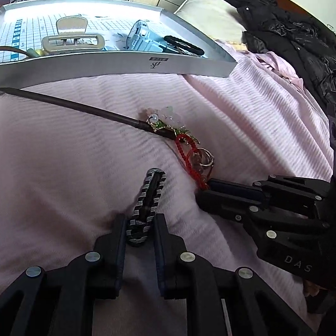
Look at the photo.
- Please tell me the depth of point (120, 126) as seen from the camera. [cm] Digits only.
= 14.1
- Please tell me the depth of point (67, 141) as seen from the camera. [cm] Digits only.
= 11.5
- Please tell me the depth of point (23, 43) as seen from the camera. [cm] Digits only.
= 14.9
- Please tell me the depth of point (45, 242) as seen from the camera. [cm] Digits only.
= 8.0
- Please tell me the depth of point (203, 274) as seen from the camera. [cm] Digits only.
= 6.8
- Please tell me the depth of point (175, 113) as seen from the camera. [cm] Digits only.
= 18.0
